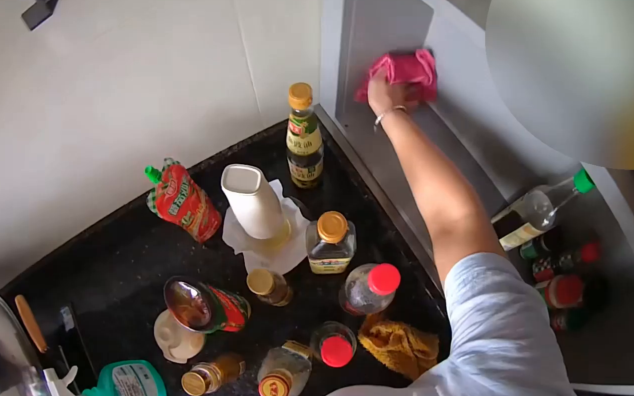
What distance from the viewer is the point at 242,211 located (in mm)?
399

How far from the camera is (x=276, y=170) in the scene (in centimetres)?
60.5

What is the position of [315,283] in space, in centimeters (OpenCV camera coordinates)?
(-0.4, 15.5, 54.2)

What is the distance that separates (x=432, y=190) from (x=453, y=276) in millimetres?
131

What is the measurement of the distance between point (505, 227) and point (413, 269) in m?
0.18

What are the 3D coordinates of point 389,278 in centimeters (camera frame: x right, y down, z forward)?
(7.5, 8.6, 31.1)

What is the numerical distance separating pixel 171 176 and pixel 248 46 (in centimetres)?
23.2

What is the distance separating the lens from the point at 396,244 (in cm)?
52.4

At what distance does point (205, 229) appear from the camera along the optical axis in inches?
21.67

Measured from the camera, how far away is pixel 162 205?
0.45 m

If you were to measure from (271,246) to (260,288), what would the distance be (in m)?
0.21

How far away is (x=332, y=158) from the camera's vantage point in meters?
0.59

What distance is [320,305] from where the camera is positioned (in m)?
0.54

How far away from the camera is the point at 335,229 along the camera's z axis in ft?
1.09

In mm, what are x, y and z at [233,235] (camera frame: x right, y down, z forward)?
(-157, 71, 564)

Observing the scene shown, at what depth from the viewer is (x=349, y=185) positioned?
57.6 centimetres
